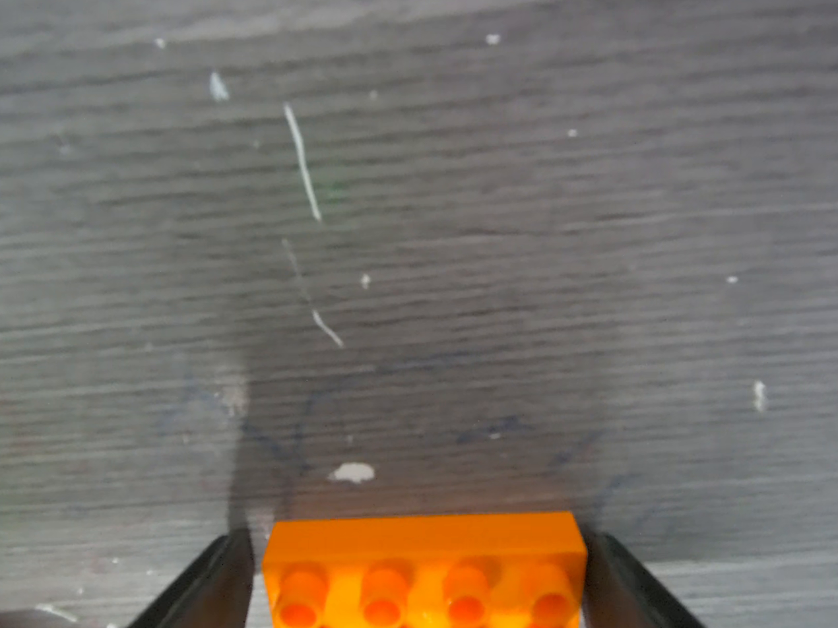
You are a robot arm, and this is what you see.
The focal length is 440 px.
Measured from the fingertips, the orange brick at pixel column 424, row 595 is 9 mm away.
